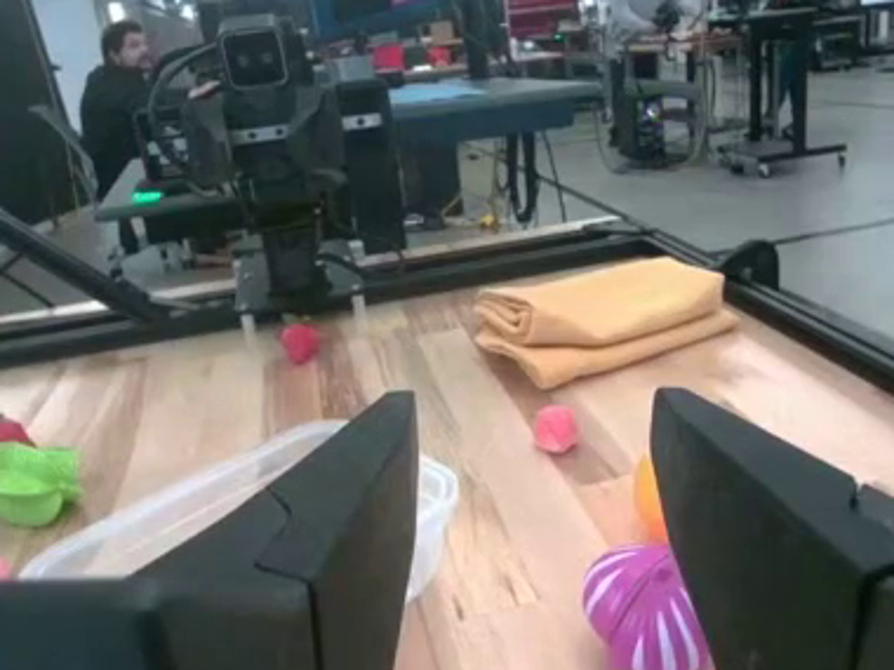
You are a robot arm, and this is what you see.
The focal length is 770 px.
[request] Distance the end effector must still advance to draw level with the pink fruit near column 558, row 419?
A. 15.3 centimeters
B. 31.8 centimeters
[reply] B
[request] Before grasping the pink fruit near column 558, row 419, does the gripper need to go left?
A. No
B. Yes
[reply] A
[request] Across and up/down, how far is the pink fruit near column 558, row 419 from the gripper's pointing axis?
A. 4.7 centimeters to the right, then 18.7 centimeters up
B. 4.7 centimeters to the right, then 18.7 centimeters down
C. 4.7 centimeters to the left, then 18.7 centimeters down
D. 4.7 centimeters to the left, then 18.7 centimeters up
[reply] B
